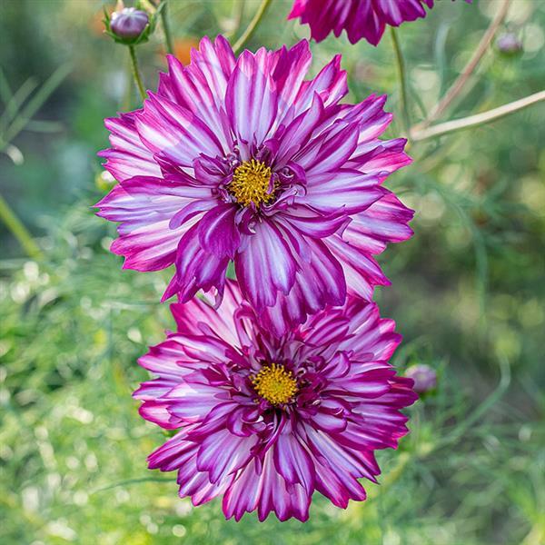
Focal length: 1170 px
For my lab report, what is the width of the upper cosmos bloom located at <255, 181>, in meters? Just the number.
0.073
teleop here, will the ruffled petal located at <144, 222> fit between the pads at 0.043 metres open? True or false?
True.
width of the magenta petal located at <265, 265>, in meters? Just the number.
0.014
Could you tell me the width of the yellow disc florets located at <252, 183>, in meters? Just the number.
0.011
